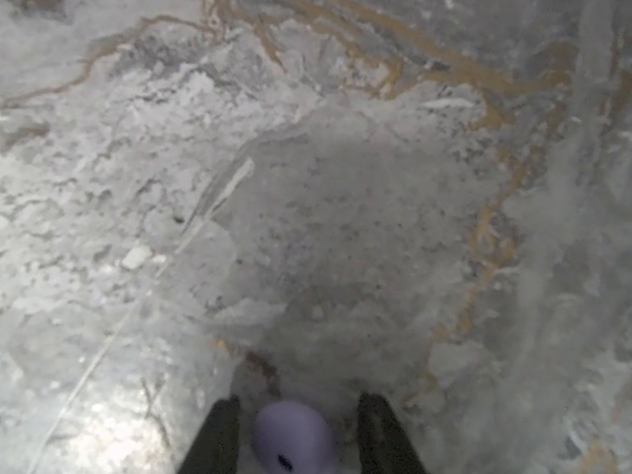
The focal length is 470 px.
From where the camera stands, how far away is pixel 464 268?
0.331 ft

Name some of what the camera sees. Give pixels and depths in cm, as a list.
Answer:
- marble table (595, 116): 9.7 cm
- lavender earbud (296, 458): 9.9 cm

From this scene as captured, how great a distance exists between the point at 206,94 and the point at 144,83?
0.01m

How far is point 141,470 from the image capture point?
106mm

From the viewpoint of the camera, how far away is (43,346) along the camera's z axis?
0.10 metres

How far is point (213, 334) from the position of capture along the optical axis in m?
0.10

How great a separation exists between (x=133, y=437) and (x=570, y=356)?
9.3cm

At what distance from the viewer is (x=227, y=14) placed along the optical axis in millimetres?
92

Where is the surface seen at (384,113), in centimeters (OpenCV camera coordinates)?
(1.4, -2.5, 9.6)

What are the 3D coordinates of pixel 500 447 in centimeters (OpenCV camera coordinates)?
(3.8, 4.0, 10.7)

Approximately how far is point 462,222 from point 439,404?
0.119ft

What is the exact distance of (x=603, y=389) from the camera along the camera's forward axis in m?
0.11

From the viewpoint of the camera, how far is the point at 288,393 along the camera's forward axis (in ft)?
0.34

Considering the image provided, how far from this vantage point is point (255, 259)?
3.92 inches

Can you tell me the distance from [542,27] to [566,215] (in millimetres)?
37
